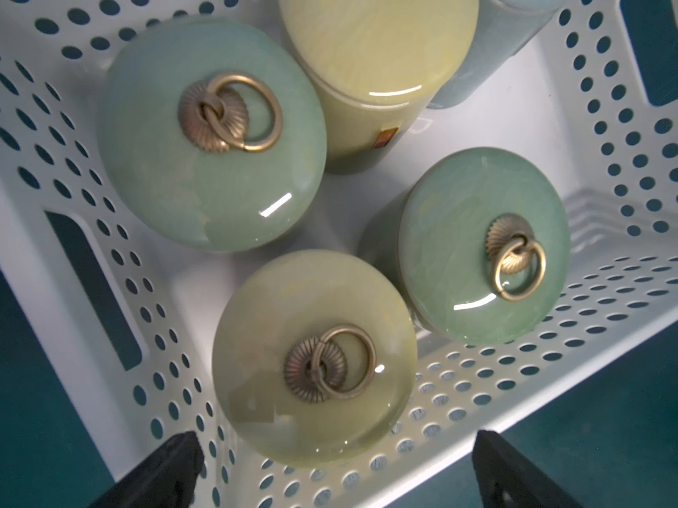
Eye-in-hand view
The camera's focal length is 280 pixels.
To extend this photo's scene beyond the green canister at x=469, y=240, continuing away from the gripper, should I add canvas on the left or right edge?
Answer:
right
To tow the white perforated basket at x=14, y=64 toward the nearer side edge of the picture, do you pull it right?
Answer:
no
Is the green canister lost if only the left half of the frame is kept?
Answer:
yes
